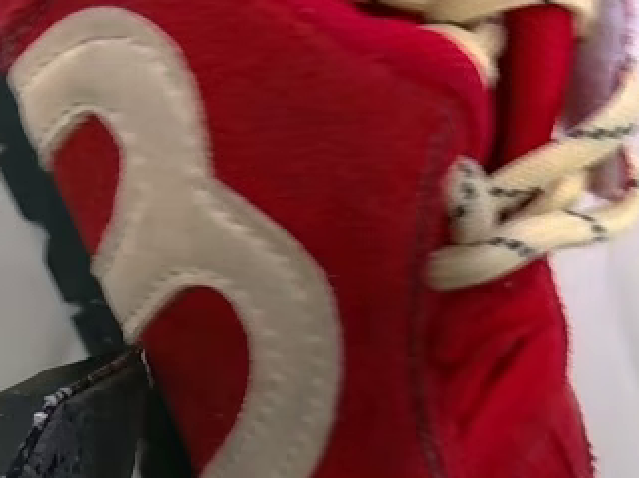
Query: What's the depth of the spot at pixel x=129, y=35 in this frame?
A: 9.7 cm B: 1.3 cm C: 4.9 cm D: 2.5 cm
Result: A
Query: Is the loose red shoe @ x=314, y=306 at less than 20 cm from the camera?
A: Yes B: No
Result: A
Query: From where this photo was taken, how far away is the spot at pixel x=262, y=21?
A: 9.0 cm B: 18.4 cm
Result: A
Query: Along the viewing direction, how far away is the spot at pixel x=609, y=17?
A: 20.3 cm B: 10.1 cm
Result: B
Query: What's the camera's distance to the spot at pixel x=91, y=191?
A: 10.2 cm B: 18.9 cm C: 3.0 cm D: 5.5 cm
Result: A
